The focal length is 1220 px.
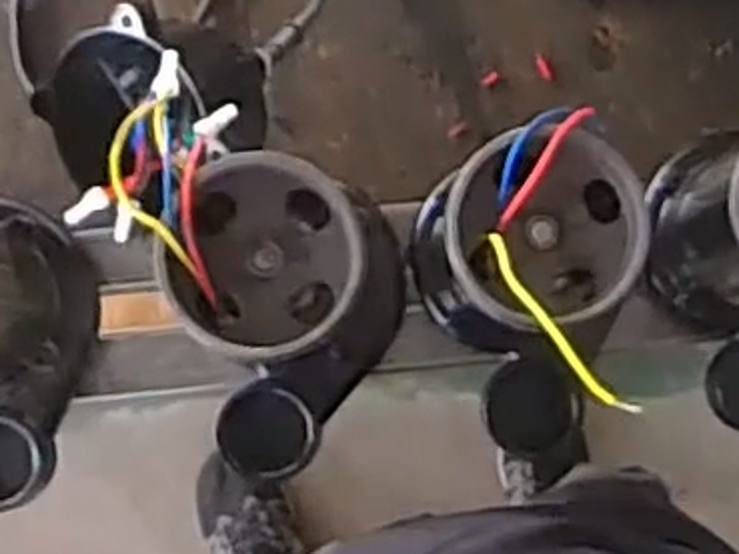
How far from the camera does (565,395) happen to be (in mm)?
1429

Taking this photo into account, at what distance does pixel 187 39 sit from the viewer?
594mm

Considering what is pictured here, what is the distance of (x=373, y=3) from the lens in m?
0.73

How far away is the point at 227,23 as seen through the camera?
2.419ft

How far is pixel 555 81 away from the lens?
2.385 ft

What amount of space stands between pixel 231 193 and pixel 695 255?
0.28m

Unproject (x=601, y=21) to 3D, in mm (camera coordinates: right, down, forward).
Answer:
(140, -154, 724)

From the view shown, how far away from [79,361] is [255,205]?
19.8 centimetres

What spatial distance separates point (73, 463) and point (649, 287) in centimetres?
96.2

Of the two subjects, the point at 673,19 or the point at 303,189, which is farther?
the point at 673,19

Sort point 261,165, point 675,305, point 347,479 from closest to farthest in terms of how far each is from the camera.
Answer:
point 261,165 → point 675,305 → point 347,479

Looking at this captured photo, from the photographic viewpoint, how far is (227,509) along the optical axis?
141.2cm

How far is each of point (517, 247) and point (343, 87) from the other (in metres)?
0.22

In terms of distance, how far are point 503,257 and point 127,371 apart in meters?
0.29

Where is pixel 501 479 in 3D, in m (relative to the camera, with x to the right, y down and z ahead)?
(0.157, 0.241, 1.440)

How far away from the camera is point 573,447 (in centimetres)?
144.0

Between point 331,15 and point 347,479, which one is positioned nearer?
point 331,15

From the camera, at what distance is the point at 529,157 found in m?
0.54

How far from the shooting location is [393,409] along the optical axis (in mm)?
1478

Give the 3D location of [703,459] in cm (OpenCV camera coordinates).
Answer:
(39.6, 21.6, 141.6)

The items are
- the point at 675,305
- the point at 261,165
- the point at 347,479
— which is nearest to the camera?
the point at 261,165

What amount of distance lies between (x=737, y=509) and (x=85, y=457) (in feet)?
2.56

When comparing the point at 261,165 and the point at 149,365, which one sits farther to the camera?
the point at 149,365
